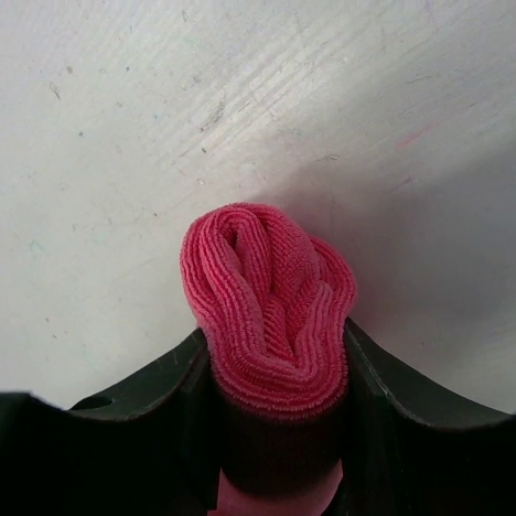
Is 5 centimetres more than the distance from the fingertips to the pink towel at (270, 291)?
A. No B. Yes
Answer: B. Yes
